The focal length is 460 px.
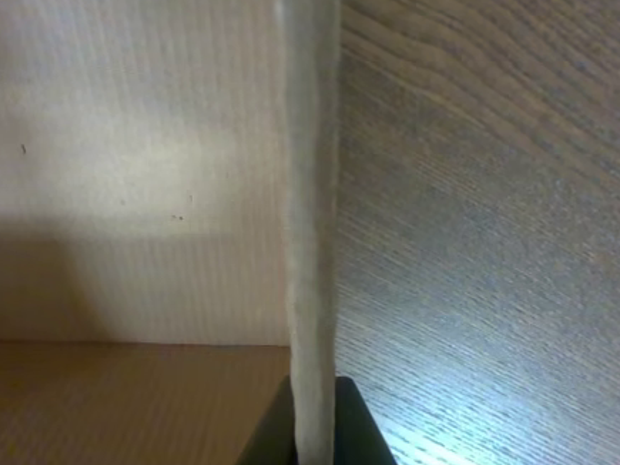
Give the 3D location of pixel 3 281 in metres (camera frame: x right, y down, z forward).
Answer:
(-0.116, 0.019, 0.177)

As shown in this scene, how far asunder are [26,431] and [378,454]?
0.432 ft

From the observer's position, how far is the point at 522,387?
20.3 centimetres

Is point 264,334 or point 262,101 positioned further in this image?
point 264,334

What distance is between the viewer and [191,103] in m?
0.16

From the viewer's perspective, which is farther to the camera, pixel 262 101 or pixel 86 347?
pixel 86 347

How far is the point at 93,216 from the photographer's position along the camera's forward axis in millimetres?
165

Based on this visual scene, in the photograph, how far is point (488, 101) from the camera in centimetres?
17.4

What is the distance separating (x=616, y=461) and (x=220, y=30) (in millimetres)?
250

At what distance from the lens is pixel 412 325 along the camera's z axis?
19.7 centimetres

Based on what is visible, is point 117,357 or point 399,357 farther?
point 399,357

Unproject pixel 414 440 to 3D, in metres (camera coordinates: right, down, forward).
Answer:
(0.048, 0.095, 0.211)

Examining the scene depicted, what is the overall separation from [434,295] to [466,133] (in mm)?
68

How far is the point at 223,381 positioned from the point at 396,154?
10.6cm

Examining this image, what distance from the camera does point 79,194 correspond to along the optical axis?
164 millimetres

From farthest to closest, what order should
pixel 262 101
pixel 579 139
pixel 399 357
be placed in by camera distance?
pixel 399 357
pixel 579 139
pixel 262 101

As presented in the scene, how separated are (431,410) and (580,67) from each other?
0.15m

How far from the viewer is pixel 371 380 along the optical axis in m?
0.20

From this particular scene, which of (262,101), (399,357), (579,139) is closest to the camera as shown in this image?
(262,101)

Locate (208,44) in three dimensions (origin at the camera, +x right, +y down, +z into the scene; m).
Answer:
(-0.033, -0.061, 0.151)

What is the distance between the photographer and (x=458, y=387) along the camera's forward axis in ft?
0.67

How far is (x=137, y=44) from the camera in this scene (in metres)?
0.15

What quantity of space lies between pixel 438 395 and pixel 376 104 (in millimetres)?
129
